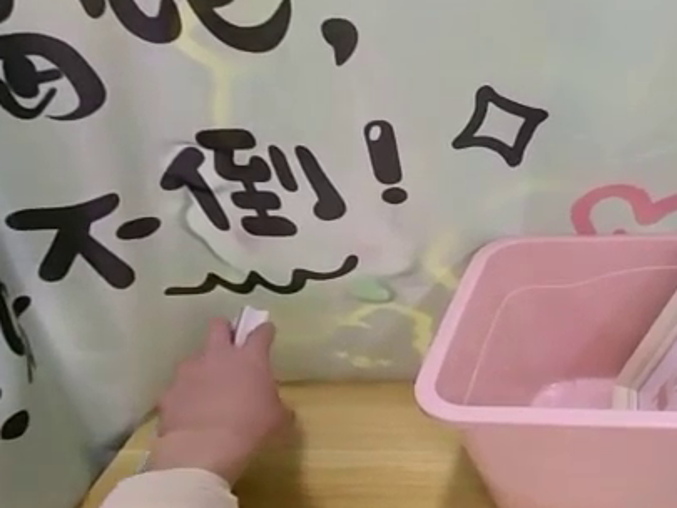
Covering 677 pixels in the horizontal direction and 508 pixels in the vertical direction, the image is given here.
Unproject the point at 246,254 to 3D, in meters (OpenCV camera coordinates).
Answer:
(-0.072, 0.001, 0.715)

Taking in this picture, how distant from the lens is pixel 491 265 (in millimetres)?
622

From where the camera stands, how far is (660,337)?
590 millimetres

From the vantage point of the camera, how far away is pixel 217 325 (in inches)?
24.52

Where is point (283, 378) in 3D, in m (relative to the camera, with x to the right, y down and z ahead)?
(-0.053, 0.144, 0.868)

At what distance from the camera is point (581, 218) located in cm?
61.2

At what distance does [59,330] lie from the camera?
743 mm

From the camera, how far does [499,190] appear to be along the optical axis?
61.1 centimetres

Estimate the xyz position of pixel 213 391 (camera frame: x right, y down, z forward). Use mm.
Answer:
(-75, 97, 541)

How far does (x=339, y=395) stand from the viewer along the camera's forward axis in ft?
2.639

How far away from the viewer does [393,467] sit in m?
0.689

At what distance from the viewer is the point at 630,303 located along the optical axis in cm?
63.7
